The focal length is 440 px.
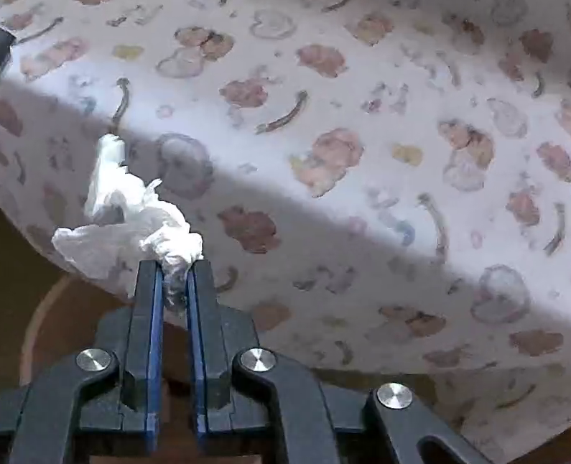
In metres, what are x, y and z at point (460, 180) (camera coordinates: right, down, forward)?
(0.095, -0.023, 0.222)

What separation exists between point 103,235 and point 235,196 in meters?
0.08

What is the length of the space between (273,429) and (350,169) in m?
0.16

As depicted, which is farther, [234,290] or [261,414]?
[234,290]

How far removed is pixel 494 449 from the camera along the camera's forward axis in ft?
0.93

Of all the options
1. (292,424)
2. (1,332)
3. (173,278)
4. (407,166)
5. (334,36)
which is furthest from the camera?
(1,332)

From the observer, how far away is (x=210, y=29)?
0.25 meters

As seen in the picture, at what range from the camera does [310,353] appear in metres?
0.29

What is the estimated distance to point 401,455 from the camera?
0.203 feet

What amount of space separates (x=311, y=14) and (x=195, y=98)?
0.399ft

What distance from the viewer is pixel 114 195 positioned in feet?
0.43

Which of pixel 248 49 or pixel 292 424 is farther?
pixel 248 49

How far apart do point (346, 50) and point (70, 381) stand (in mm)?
253

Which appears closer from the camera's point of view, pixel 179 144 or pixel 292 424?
pixel 292 424

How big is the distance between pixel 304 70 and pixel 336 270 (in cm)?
11.7

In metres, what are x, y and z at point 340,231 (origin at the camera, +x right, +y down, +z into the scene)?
(0.025, 0.000, 0.199)

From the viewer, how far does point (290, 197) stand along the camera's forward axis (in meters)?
0.20

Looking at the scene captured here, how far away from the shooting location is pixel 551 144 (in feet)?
0.84

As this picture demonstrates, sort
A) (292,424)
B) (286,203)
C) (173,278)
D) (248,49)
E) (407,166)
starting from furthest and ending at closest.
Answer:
(248,49) > (407,166) > (286,203) > (173,278) > (292,424)

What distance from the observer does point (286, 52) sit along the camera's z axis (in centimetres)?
25.2

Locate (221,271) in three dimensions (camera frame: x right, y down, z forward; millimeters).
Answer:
(-36, 23, 253)

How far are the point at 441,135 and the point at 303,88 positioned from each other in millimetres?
84

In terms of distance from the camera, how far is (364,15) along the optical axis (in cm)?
29.1
